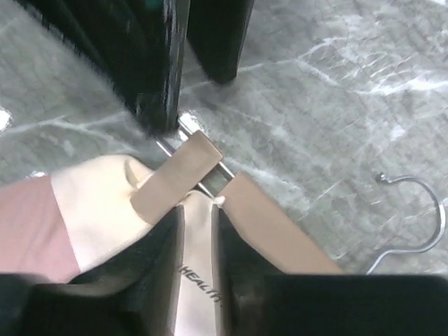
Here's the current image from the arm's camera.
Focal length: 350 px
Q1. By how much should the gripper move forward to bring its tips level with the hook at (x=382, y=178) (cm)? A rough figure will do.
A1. 5 centimeters

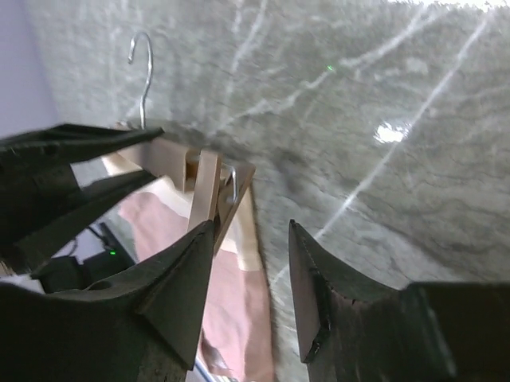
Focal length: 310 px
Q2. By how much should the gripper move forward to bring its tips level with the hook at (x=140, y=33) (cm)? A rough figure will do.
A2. 19 centimeters

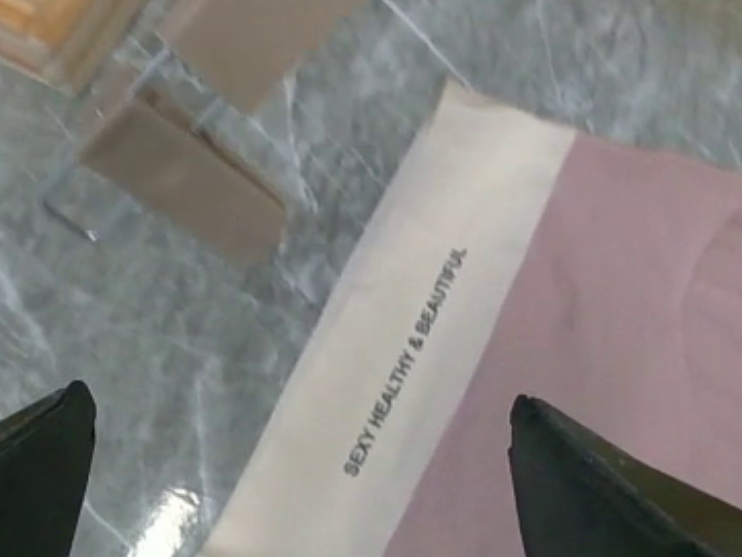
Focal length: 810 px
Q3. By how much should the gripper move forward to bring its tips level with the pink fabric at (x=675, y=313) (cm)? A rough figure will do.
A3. 19 centimeters

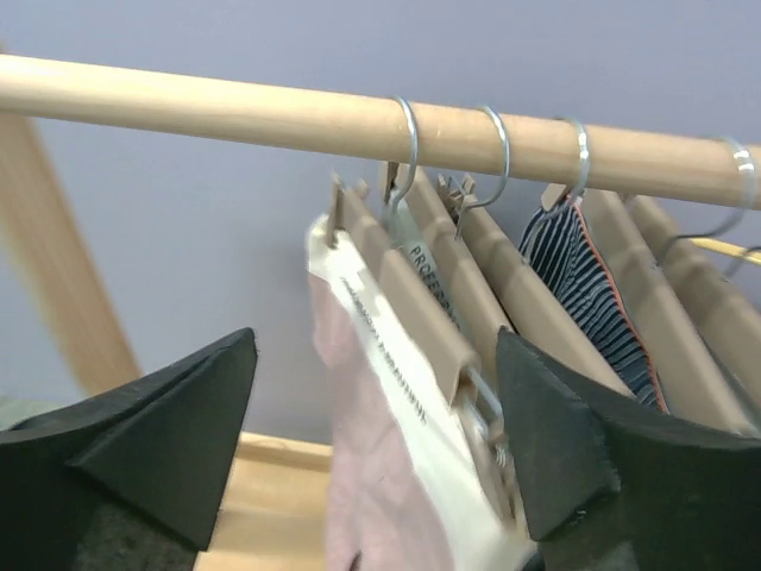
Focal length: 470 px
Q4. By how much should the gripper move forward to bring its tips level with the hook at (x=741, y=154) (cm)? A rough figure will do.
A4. 9 centimeters

